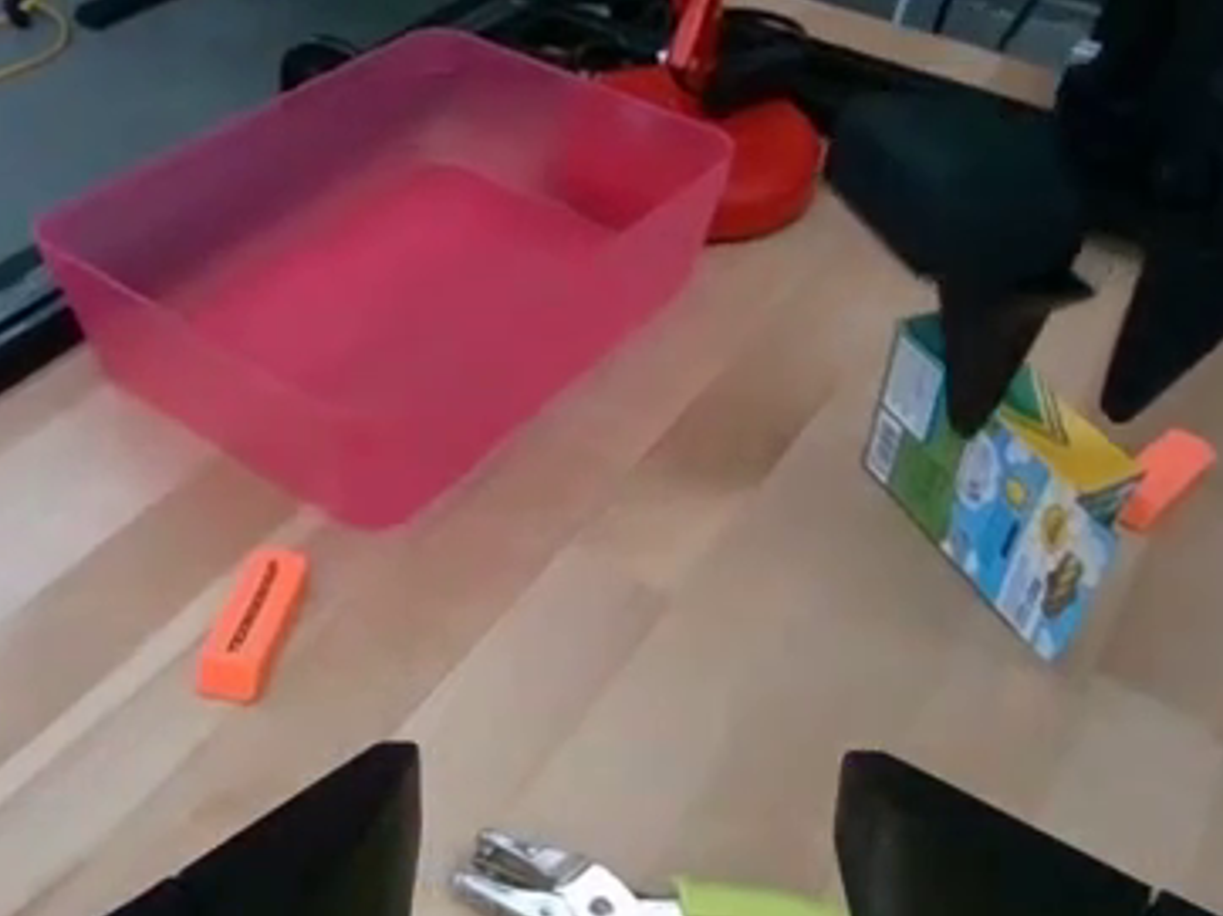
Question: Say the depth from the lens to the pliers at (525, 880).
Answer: 12.5in

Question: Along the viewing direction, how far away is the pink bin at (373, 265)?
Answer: 20.9in

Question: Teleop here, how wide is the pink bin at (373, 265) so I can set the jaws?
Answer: 10.7in

